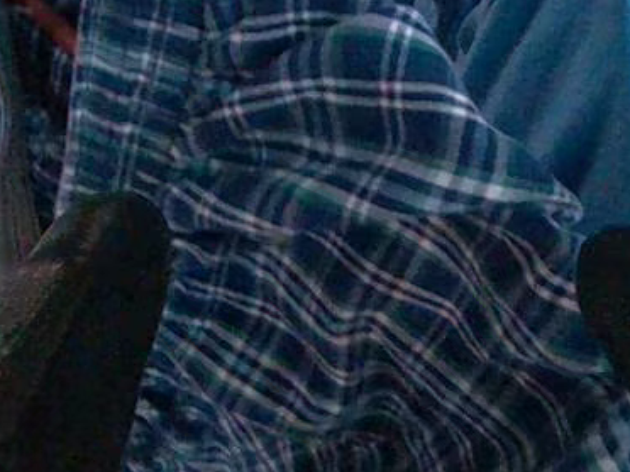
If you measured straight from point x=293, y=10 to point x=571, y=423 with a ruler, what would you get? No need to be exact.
Just about 10 centimetres.
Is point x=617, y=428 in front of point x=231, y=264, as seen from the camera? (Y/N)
Y.
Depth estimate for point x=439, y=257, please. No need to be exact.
It's 14 centimetres away.
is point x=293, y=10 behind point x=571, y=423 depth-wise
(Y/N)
Y.
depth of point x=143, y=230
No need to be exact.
It's about 9 centimetres away.
